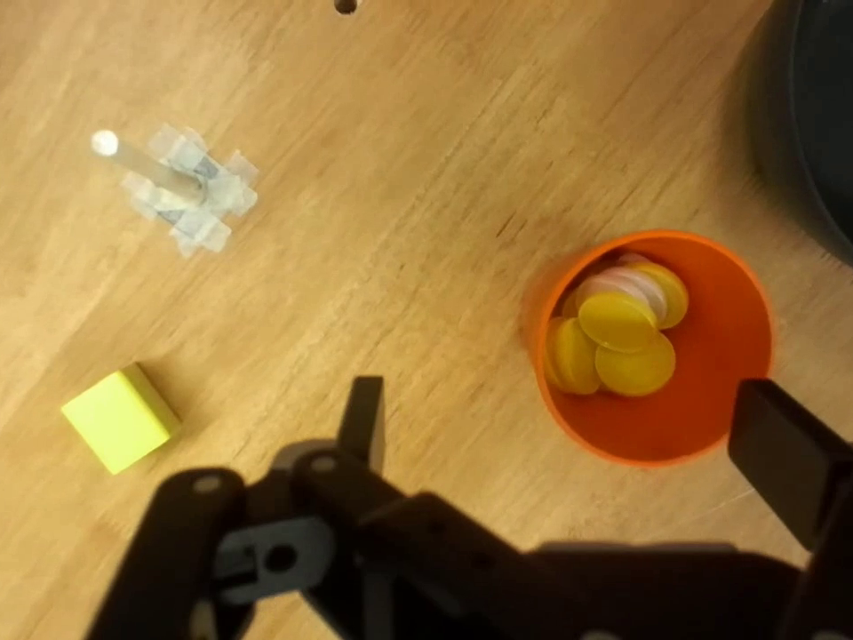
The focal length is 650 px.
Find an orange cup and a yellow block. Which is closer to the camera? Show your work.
Orange cup: pixel (719, 346), depth: about 23.0 cm
Yellow block: pixel (120, 420), depth: about 25.9 cm
Depths: 23.0 < 25.9
Answer: orange cup
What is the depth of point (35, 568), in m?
0.30
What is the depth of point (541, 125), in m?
0.27
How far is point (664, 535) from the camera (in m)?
0.31
